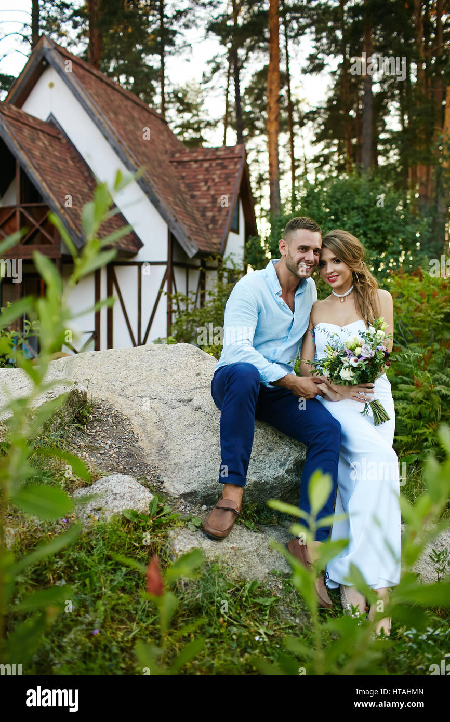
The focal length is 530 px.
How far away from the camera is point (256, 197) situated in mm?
27328

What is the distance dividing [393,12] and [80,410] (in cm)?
1722

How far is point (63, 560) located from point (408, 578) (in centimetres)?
218

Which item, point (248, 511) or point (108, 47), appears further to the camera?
point (108, 47)

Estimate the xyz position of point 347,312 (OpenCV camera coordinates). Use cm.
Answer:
(84, -33, 364)

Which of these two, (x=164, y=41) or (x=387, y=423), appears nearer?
(x=387, y=423)

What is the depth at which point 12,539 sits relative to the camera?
2.43 meters

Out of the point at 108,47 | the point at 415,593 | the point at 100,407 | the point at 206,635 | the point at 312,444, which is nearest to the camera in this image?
the point at 415,593

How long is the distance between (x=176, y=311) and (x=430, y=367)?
6149mm

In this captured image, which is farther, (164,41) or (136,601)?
(164,41)

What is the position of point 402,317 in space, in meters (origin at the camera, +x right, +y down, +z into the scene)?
(1.88, -0.46, 5.64)

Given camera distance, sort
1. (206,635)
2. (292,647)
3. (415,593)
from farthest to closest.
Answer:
(206,635), (292,647), (415,593)

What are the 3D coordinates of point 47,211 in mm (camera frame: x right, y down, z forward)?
(-3627, -3045, 10836)

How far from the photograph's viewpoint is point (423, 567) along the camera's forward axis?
324 cm

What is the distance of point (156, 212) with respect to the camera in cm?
1161

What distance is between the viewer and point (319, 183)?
1348cm

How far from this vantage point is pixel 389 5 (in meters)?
15.5

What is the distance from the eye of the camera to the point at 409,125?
19422 mm

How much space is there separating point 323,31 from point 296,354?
18973 mm

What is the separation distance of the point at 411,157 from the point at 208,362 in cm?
1785

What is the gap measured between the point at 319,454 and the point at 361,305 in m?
1.19

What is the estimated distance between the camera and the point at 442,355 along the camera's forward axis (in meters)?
5.31

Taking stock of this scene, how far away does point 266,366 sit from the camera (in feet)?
10.8
